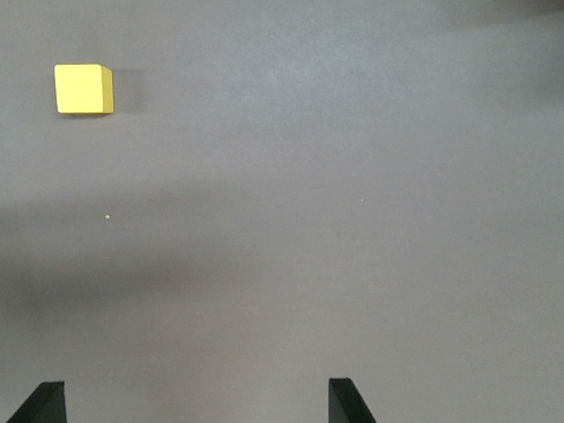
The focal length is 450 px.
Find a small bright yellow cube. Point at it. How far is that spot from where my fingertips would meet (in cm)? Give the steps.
Where the fingertips would meet: at (197, 387), depth: about 16.4 cm
Small bright yellow cube: at (83, 87), depth: about 46.9 cm
Forward = object depth - fingertip depth = 46.9 - 16.4 = 30.5 cm
Right of the fingertips: about -14.0 cm
Down from the fingertips: about -20.5 cm
Total distance = sqrt(forward^2 + right^2 + down^2) = sqrt(30.5^2 + (-14.0)^2 + (-20.5)^2) = 39.3 cm
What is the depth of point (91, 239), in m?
0.56
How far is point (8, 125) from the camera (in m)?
0.53
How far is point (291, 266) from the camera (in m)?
0.56
